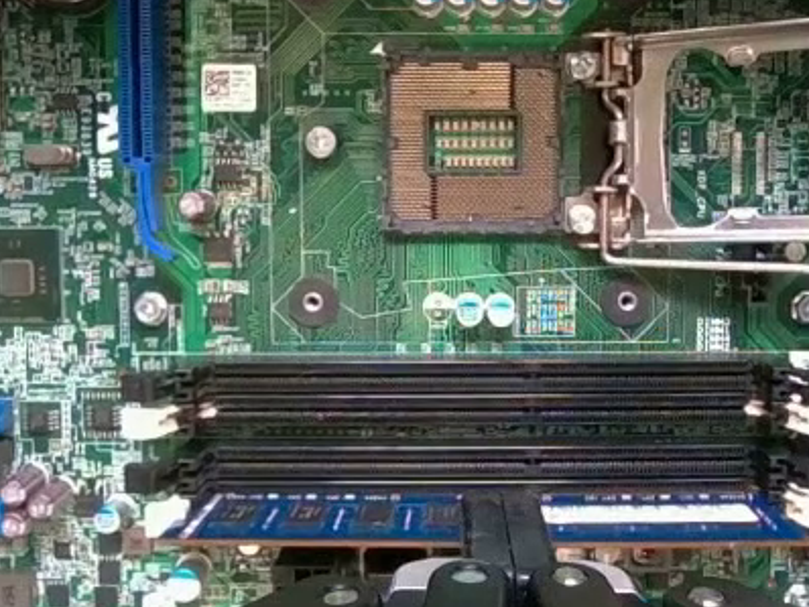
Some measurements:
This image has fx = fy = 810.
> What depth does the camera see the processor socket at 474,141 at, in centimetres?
Roughly 19 centimetres.
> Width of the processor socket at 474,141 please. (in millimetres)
I'd say 40 millimetres.
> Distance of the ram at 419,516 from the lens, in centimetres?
18 centimetres, roughly.
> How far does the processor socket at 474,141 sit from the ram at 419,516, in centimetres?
roughly 9 centimetres
